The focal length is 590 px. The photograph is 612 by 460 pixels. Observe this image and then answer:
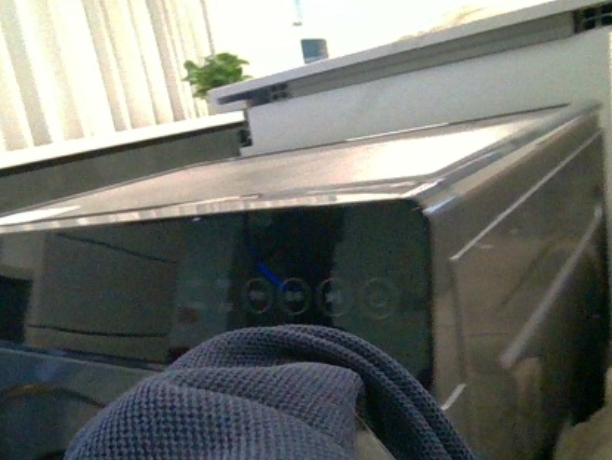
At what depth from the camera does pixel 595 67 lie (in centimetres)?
73.1

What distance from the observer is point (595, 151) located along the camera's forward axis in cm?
63.9

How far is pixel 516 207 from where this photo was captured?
368 mm

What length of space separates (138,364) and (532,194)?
27.9cm

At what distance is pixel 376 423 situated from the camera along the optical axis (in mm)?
91

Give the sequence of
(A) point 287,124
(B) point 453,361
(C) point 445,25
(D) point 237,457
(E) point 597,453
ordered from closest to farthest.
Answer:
(D) point 237,457, (B) point 453,361, (E) point 597,453, (C) point 445,25, (A) point 287,124

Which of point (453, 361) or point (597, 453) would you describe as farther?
point (597, 453)

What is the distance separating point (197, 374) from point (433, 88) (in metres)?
0.801

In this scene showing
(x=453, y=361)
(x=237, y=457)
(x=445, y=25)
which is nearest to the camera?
(x=237, y=457)

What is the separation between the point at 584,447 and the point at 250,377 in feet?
1.066

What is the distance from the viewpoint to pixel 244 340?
0.324ft

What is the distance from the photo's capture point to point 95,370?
388 millimetres

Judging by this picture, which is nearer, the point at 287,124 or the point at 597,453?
the point at 597,453

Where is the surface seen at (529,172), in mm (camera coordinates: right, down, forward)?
(146, -37, 403)

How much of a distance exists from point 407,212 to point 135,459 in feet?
0.650

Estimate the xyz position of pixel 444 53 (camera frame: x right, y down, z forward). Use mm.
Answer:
(178, -228, 811)

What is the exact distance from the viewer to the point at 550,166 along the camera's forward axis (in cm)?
46.0

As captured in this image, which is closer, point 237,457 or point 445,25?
point 237,457

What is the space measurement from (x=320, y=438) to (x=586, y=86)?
2.512ft

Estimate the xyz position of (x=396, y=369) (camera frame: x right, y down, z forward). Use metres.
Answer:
(0.015, 0.023, 0.095)

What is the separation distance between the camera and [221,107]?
3.209 feet

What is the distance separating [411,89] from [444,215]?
619 millimetres

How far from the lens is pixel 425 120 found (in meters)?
0.847
